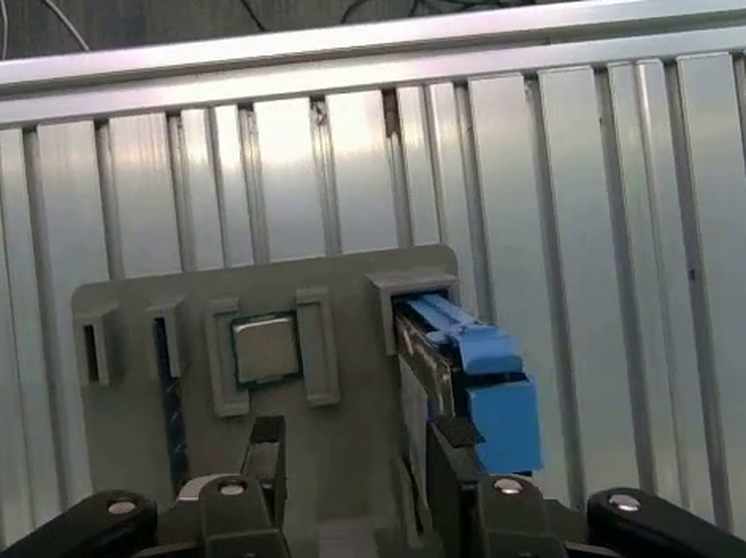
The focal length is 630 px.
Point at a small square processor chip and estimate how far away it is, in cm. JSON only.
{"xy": [262, 349], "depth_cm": 32.6}
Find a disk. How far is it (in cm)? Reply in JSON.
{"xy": [465, 362], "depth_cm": 18.6}
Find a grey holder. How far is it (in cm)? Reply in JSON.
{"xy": [292, 278], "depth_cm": 33.7}
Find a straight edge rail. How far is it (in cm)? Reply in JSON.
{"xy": [292, 53], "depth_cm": 34.8}
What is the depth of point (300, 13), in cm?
120.3
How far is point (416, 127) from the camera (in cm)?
34.9
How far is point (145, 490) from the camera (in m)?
0.333
